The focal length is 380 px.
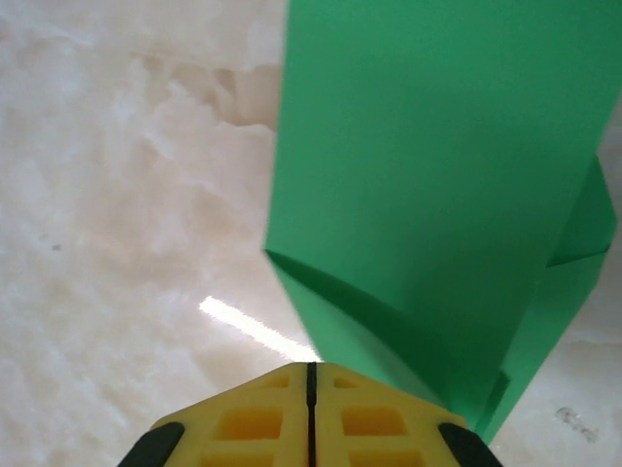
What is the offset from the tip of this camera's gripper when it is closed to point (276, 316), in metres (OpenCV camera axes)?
(-0.015, -0.003, 0.064)

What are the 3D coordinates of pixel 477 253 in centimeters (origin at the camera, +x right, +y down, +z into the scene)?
(4.1, 0.4, 9.3)

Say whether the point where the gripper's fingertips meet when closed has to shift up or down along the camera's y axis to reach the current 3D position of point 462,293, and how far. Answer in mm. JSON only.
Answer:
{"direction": "up", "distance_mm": 21}

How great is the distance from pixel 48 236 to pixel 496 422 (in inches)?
8.35

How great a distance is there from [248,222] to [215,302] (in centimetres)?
3.8

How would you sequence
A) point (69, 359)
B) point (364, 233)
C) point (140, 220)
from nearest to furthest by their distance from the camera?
point (364, 233), point (140, 220), point (69, 359)

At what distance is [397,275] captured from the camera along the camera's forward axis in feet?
0.37

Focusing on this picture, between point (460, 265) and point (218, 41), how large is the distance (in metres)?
0.13

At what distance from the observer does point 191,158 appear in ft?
0.53

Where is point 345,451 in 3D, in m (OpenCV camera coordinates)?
(0.005, 0.032, 0.056)

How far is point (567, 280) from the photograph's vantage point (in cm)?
12.1

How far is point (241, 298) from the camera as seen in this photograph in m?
0.16

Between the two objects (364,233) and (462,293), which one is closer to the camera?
(462,293)

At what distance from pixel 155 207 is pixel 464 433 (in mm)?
152

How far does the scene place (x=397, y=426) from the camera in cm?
6.8

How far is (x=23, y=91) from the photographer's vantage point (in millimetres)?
187

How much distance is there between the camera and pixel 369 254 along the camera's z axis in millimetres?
119

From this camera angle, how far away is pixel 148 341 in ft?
0.58

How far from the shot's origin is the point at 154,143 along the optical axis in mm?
168

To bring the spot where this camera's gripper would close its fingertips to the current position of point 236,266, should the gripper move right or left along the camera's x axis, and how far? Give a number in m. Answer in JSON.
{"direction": "left", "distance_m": 0.032}

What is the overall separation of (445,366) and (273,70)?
0.12m

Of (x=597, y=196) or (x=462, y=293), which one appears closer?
(x=462, y=293)

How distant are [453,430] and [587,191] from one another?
0.325 ft

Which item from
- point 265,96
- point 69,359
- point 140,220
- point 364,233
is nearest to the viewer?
point 364,233

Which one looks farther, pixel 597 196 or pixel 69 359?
pixel 69 359

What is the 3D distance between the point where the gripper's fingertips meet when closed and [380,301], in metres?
0.04

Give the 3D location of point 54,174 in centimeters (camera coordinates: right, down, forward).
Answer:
(-12.6, -3.1, 18.6)
